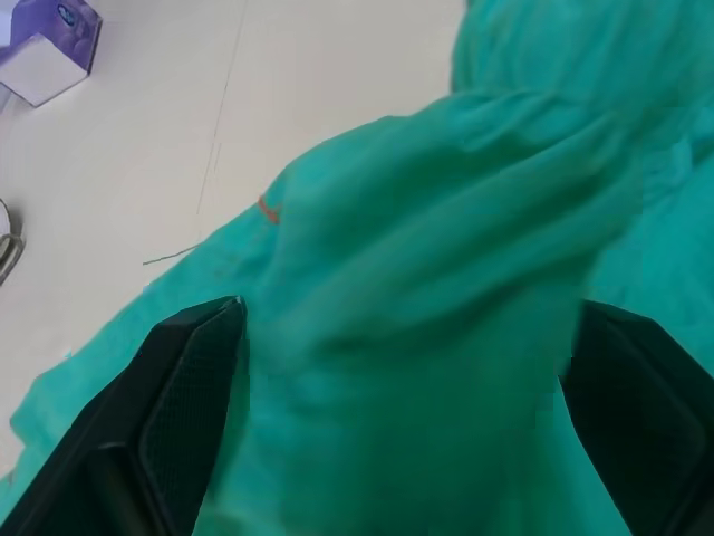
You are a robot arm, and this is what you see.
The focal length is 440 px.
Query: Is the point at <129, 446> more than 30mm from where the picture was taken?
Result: yep
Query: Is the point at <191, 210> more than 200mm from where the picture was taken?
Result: yep
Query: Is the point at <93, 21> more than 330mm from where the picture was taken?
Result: yep
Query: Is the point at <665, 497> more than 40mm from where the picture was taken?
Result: yep
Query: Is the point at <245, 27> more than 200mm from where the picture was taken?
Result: yep
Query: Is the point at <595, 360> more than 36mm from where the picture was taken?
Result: yep
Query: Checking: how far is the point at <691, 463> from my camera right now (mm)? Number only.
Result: 60
